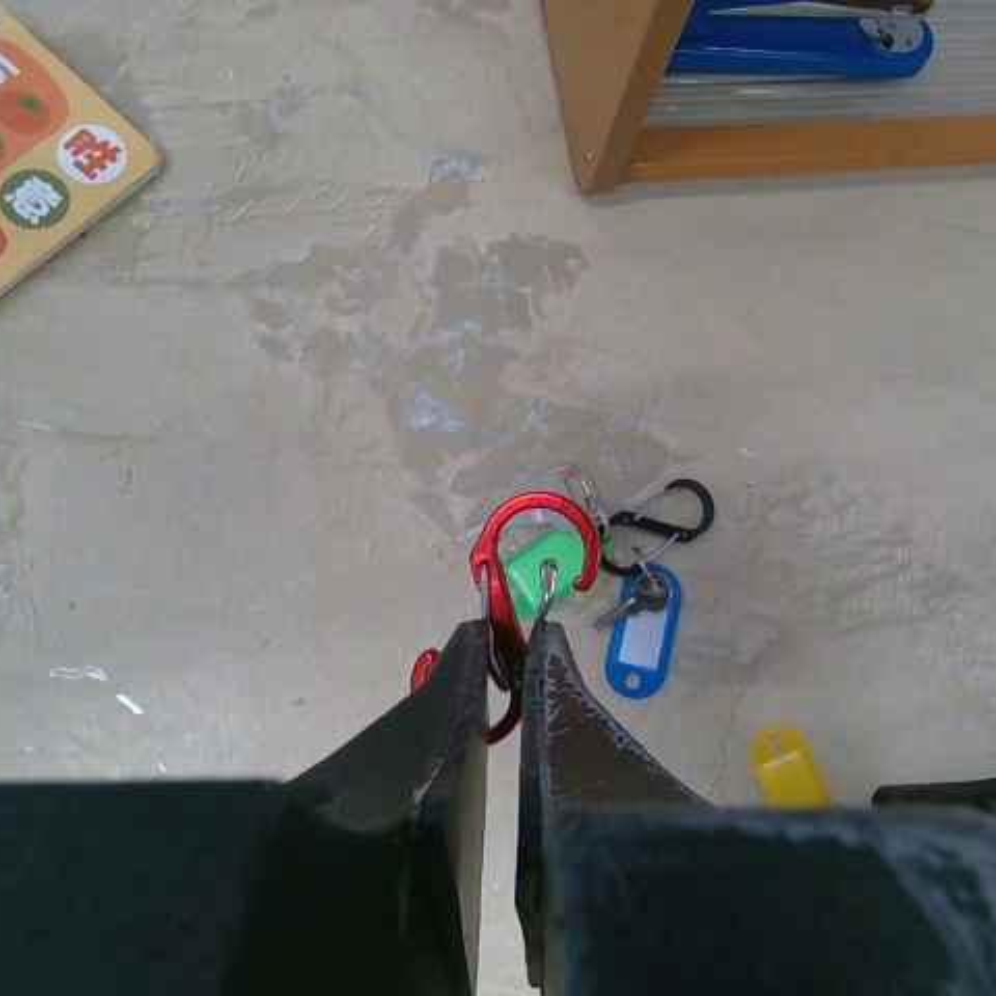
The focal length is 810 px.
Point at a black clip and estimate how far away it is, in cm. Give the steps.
Position in the image: (633, 519)
Opposite edges: (653, 496), (679, 543)
Size in pixels = sqrt((679 - 653)^2 + (543 - 496)^2) = 54 px
Actual size ≈ 2.0 cm
Distance = focal length * actual size / size in pixels = 810 * 2.0 / 54 = 30.0 cm
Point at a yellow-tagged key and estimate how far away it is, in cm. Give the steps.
Position in the image: (781, 752)
Opposite edges: (759, 781), (813, 759)
Size in pixels = sqrt((813 - 759)^2 + (781 - 759)^2) = 58 px
Actual size ≈ 2.2 cm
Distance = focal length * actual size / size in pixels = 810 * 2.2 / 58 = 30.7 cm
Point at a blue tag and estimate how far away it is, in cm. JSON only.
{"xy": [646, 633], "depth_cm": 29.2}
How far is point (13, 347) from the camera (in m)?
0.276
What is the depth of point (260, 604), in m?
0.274
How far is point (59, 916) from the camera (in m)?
0.029
